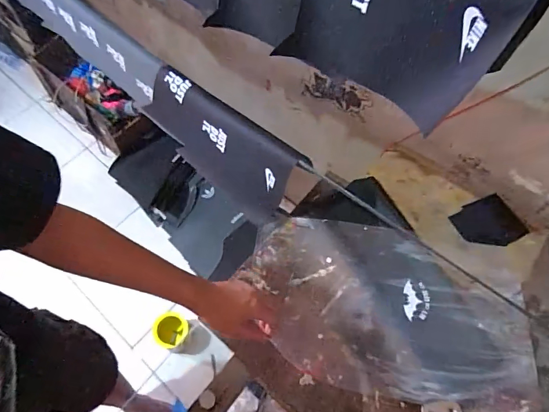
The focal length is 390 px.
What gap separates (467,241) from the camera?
79.5 centimetres

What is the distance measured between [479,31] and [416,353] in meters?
0.511

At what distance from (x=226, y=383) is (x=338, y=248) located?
32.6cm

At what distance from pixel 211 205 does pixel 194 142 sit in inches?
29.91

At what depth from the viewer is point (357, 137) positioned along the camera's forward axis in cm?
105.6

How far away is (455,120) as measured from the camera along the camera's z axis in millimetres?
790

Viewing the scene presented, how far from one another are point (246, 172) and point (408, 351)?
0.441 metres

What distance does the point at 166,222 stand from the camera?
1.535 metres

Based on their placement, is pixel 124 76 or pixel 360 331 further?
pixel 124 76

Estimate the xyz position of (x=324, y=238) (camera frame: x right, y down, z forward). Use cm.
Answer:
(9.7, 6.5, 78.6)

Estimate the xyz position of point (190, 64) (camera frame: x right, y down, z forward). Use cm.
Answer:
(-29.9, -50.0, 135.0)

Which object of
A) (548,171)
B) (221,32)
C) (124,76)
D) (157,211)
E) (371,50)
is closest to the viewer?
(371,50)

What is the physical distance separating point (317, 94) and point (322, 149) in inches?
7.18

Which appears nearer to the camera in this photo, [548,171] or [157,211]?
[548,171]

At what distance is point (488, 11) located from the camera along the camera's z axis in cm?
40.4

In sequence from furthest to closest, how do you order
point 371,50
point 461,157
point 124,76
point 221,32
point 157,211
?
point 157,211
point 221,32
point 124,76
point 461,157
point 371,50

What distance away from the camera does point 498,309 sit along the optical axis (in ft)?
2.401

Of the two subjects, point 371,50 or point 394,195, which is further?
point 394,195

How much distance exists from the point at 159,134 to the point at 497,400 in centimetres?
139.7

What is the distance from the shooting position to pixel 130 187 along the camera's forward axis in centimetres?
158.6

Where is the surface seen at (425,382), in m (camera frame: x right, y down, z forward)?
(0.249, 0.294, 0.669)

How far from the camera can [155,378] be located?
1.231 metres

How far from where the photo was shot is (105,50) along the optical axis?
3.137 ft
